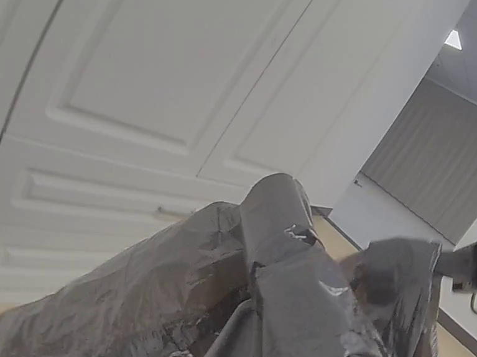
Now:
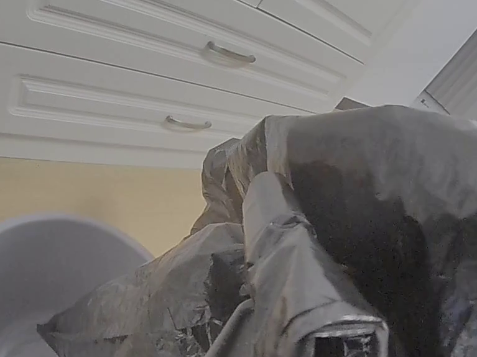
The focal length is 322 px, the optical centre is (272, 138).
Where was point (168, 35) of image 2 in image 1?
[126, 207]
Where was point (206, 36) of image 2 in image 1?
[156, 203]
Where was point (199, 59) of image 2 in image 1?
[151, 219]
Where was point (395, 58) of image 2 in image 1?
[323, 159]
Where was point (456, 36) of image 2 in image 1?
[376, 131]
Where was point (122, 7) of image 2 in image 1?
[89, 192]
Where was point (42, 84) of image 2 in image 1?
[23, 250]
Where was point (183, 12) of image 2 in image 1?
[138, 189]
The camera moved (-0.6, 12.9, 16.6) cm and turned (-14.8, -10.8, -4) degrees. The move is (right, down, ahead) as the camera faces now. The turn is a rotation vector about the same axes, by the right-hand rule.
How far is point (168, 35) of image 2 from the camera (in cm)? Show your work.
In image 1: (126, 207)
Lens distortion: too large to triangulate
Depth by eye ≈ 51.3 cm
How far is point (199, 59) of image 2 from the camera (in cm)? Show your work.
In image 1: (151, 219)
Lens distortion: too large to triangulate
Depth by eye ≈ 58.0 cm
